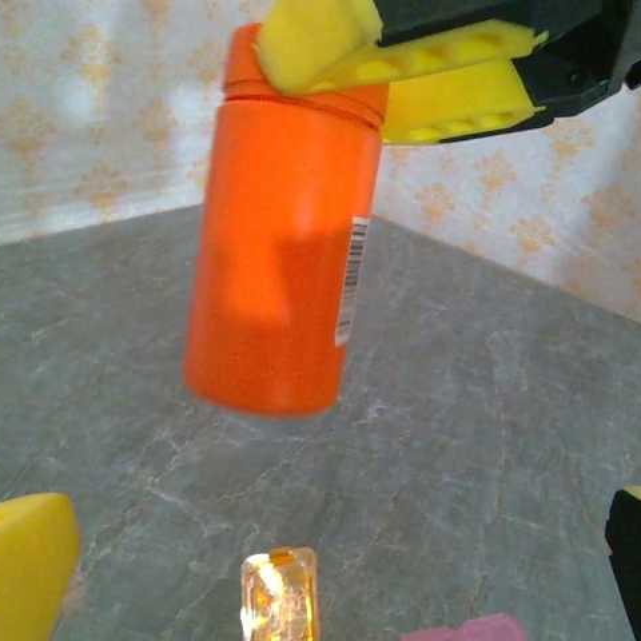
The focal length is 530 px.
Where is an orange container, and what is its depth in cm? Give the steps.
Position in the image: (294, 167)
Endpoints: (252, 412), (305, 96)
Span in the image = √((305 - 252)² + (412 - 96)²) = 320 px
Actual span ≈ 8.9 cm
Distance from the camera = focal length · actual span / span in the image = 530 · 8.9 / 320 = 14.7 cm
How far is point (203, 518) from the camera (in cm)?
26.5
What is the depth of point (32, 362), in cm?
34.5
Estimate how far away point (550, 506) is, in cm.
31.3
